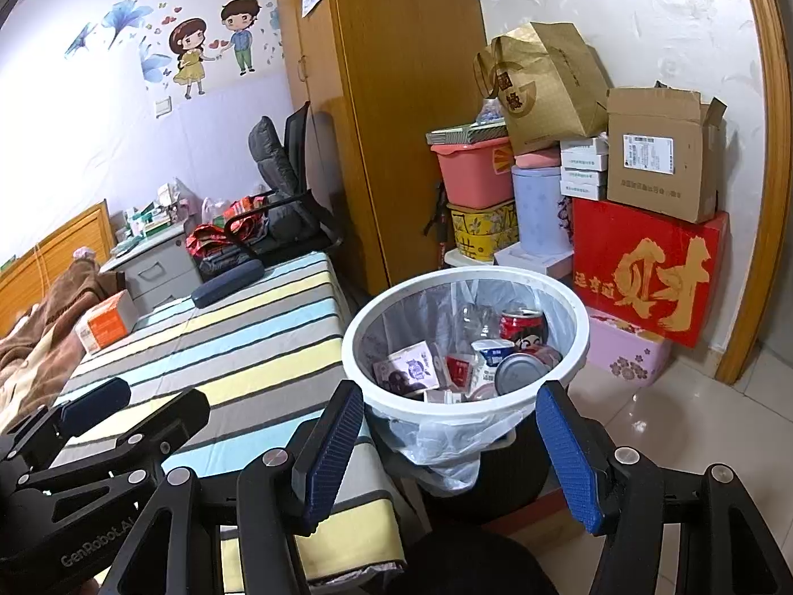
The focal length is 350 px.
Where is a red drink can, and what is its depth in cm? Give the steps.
Pixel: (525, 327)
Edge pixels: (500, 328), (546, 328)
Size in the image = 546 - 500 = 46 px
True size: about 5.2 cm
Depth = focal length * true size / size in the image = 350 * 5.2 / 46 = 39.6 cm
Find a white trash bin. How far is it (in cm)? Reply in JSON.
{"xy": [443, 440], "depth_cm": 23.5}
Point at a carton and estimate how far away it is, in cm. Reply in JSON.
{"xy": [663, 135], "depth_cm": 53.3}
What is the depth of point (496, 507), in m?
0.362
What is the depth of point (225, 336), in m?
0.400
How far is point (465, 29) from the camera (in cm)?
93.2
